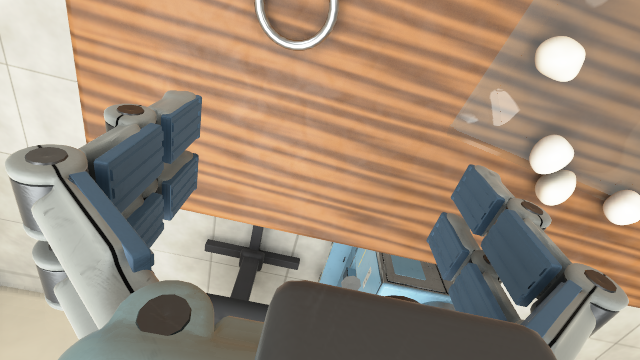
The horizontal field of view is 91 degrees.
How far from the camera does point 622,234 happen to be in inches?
23.82

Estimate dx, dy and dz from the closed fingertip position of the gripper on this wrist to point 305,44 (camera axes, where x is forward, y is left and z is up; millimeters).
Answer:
(288, 24, 186)

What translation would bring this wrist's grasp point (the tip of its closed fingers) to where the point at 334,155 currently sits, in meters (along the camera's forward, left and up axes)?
(0.390, -0.021, 0.040)

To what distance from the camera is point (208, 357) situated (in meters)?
0.044

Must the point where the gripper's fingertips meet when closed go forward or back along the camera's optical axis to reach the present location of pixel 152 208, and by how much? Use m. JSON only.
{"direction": "back", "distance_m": 0.038}

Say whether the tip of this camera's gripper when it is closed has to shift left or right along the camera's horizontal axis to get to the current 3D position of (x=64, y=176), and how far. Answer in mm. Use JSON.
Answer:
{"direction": "left", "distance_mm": 62}

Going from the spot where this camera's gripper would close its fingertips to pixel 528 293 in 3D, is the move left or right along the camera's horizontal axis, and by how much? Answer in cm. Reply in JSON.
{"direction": "right", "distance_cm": 6.1}

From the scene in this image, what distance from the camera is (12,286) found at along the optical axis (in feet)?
6.190

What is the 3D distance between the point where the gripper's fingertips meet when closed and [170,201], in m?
0.068

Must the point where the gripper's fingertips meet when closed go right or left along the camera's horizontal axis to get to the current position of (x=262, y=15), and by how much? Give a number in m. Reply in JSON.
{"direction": "left", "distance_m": 0.080}

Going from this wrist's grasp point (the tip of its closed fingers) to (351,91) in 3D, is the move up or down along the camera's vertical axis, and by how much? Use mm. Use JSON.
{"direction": "up", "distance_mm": 133}

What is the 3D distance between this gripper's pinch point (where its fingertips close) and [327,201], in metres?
0.442

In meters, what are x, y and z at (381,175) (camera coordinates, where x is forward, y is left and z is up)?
(0.557, -0.108, 0.008)

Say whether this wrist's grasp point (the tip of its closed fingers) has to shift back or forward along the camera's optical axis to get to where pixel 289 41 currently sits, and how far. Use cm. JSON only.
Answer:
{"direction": "forward", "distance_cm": 28.8}

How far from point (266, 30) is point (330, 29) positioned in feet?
0.286

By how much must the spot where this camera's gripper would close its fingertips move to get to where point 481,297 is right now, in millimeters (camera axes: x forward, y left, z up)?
(-34, -56, -45)

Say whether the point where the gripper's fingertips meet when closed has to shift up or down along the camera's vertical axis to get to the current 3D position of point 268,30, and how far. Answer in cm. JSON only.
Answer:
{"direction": "up", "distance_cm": 20.2}

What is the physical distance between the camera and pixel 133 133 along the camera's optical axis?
94 mm
